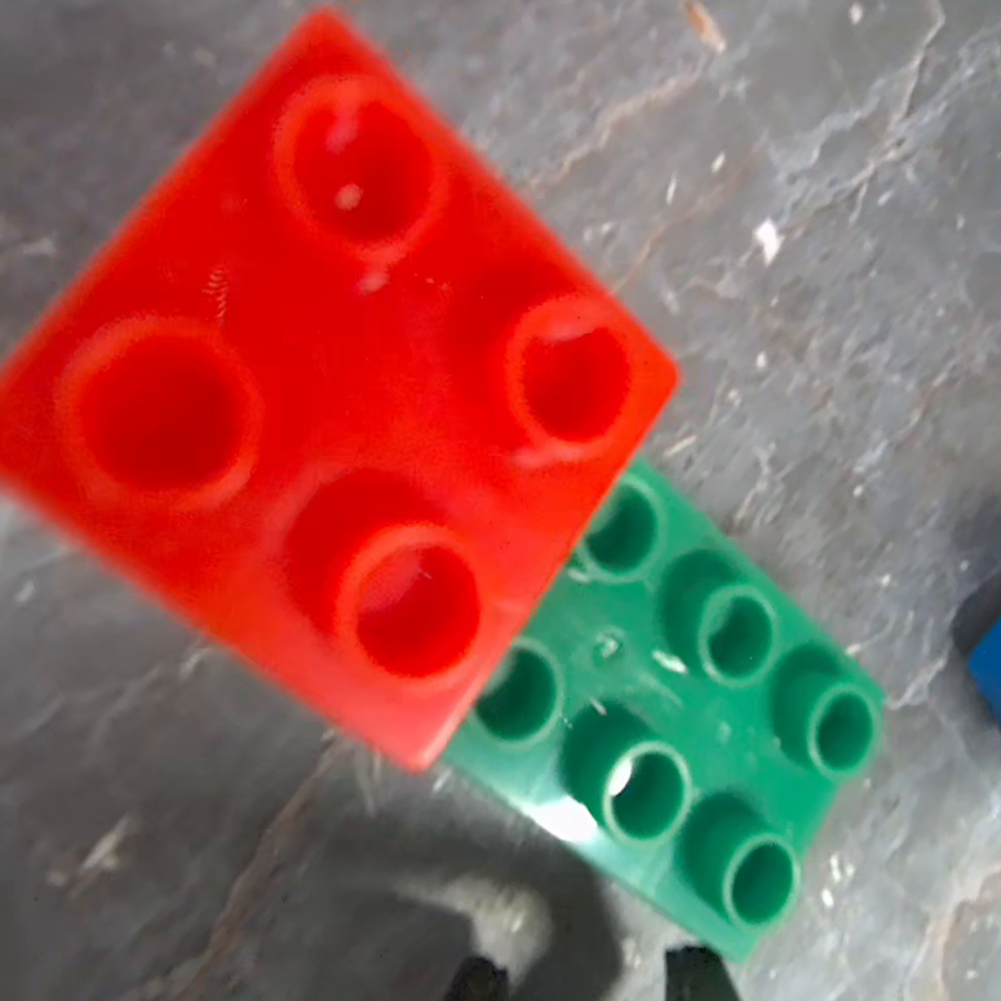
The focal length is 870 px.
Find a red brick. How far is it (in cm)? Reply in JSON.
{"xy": [311, 367], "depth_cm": 5.2}
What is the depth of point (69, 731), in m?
0.080
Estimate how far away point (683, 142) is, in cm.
10.4
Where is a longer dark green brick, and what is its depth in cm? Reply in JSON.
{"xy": [686, 703], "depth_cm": 8.2}
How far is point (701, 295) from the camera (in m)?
0.106
